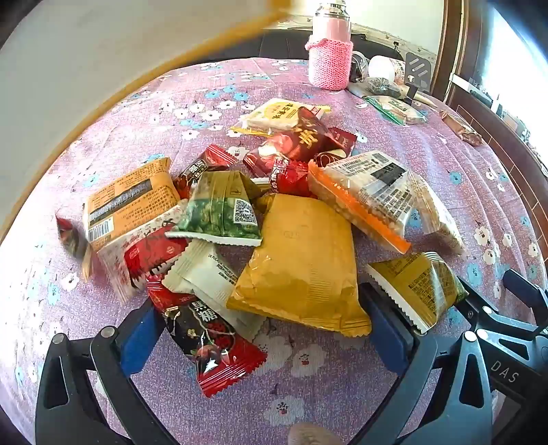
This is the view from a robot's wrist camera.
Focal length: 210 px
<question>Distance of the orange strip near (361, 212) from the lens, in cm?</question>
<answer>9.6 cm</answer>
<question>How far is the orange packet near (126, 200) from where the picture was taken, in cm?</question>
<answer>13.1 cm</answer>
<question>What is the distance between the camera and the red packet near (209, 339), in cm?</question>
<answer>7.8 cm</answer>
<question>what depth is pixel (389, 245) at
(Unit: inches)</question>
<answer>3.5 in</answer>
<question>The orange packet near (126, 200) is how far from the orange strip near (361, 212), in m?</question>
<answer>0.153 m</answer>
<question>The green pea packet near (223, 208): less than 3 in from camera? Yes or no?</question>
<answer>No</answer>
